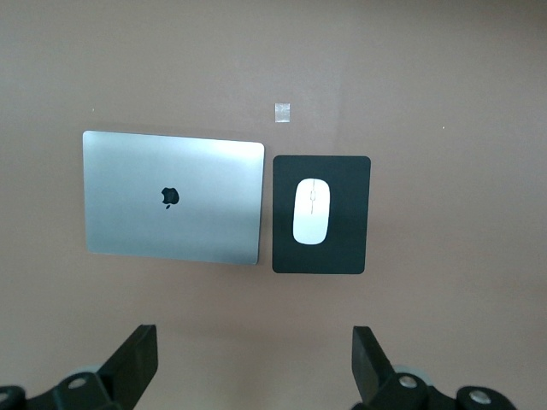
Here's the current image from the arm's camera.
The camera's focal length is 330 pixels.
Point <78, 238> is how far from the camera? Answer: 58.9cm.
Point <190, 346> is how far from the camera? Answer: 62.0cm.
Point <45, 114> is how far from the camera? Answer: 55.3cm.
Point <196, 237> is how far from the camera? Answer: 57.6cm.
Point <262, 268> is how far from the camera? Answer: 59.1cm.
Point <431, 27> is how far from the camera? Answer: 51.6cm.
